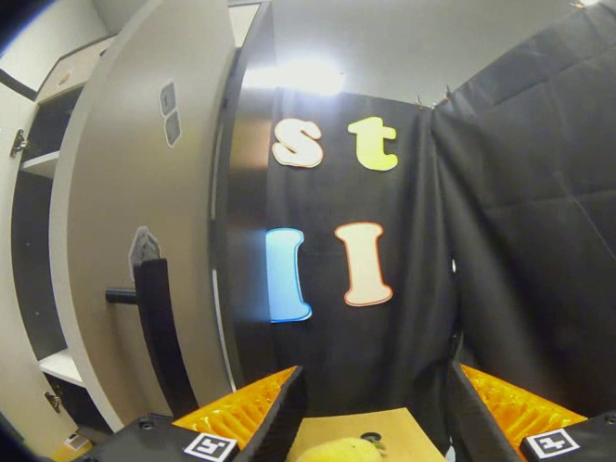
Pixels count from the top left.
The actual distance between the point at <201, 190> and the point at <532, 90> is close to 88 cm.
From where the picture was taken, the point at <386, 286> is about 98 cm away.
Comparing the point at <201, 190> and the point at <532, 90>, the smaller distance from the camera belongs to the point at <201, 190>.
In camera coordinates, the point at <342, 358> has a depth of 88 cm.
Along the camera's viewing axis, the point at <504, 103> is 71 cm out.
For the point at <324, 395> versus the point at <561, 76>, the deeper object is the point at <324, 395>.
